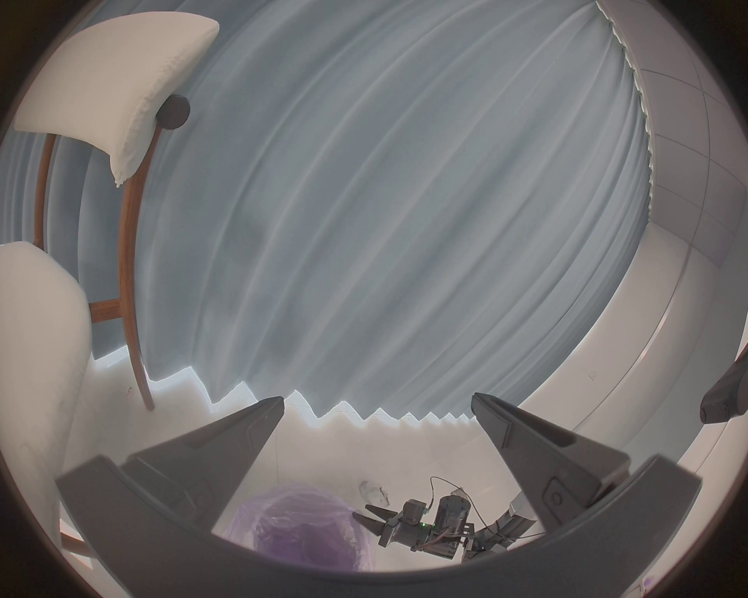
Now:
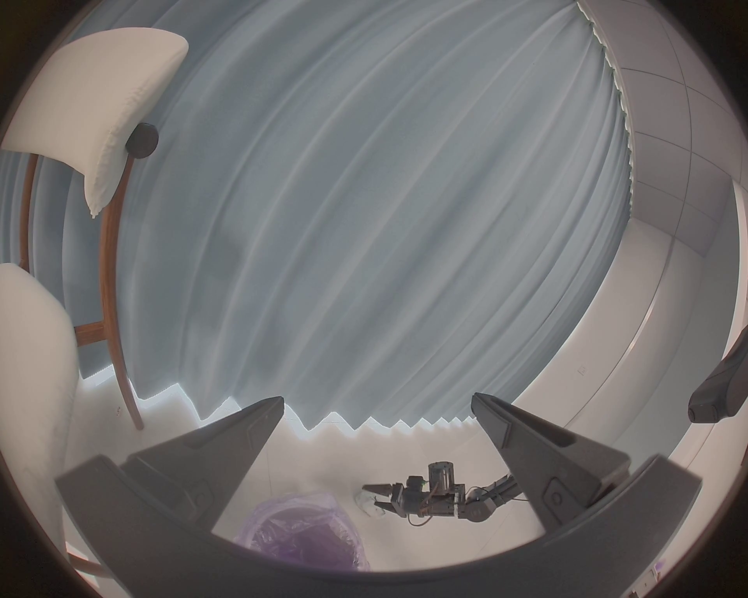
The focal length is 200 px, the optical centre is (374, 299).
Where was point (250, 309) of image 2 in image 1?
[268, 294]
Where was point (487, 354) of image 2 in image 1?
[500, 352]
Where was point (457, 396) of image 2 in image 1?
[466, 393]
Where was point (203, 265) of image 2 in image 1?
[222, 248]
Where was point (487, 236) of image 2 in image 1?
[506, 231]
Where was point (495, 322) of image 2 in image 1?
[510, 320]
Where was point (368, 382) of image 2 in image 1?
[380, 373]
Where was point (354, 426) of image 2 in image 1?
[363, 416]
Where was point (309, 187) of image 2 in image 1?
[332, 173]
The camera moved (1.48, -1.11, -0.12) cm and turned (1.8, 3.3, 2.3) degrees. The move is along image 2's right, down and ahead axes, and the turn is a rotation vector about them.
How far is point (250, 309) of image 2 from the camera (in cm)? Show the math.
Same point in image 1: (268, 294)
Lens distortion: too large to triangulate
Estimated depth ≈ 38.6 cm
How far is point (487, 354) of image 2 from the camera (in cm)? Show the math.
Same point in image 1: (500, 352)
Lens distortion: too large to triangulate
Estimated depth ≈ 85.4 cm
